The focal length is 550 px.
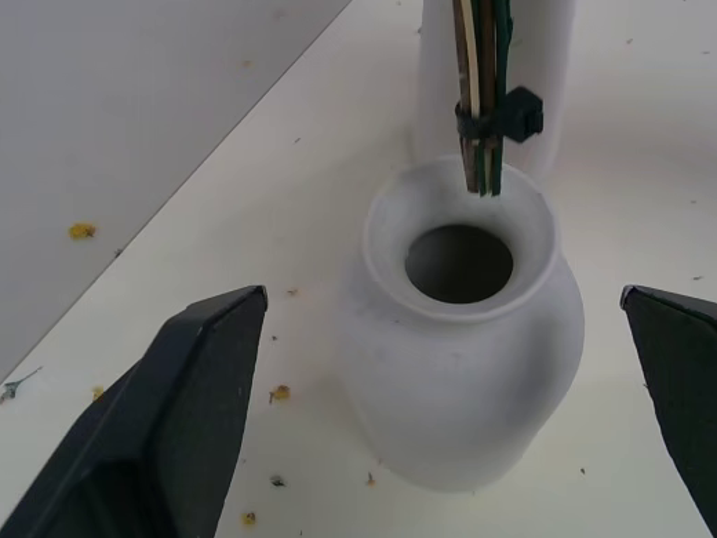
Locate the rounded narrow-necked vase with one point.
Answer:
(459, 344)

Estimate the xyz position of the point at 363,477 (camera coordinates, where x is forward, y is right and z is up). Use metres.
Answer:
(0.215, 0.002, -0.082)

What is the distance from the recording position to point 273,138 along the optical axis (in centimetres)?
32.4

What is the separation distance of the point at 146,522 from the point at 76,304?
24.4cm

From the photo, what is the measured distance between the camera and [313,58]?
0.357m

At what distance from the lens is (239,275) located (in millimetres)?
275

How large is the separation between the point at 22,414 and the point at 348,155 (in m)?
0.201

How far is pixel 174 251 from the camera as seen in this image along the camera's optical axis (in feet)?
0.954

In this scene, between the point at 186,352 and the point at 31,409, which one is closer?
the point at 186,352

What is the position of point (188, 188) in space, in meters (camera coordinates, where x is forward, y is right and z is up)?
(0.314, -0.096, 0.046)

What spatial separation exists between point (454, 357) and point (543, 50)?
0.146 metres

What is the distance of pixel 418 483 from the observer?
0.207 meters

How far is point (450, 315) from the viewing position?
0.342 ft

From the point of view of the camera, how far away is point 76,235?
0.304 meters

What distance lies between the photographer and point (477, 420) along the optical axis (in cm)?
12.4

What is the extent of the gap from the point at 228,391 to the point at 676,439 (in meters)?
0.071

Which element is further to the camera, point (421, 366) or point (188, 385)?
point (421, 366)

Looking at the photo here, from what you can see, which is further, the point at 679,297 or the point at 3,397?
the point at 3,397
